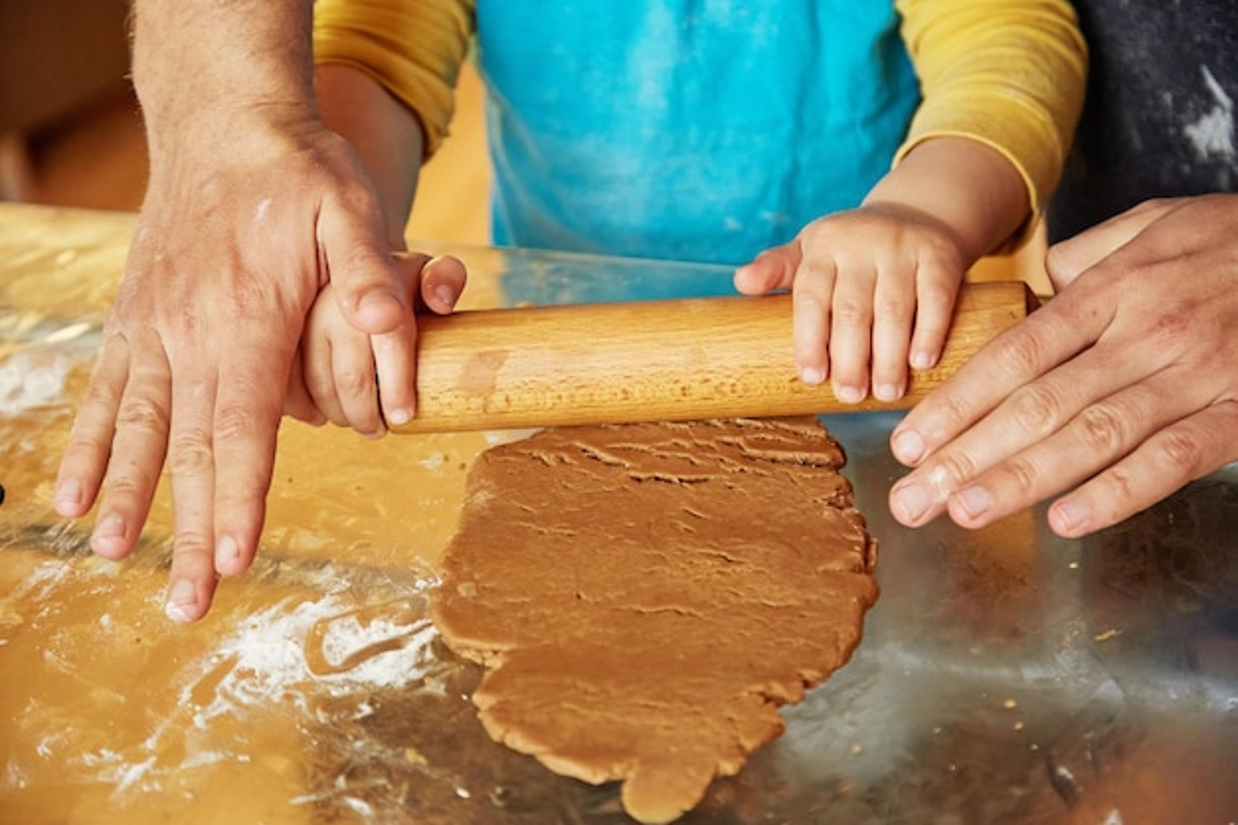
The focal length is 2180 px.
**Check whether the width of the wooden rolling pin at (653, 361) is under 30 mm.**
No

**How long do you think the wooden rolling pin at (653, 361) is? No need to be exact.**
~225 mm

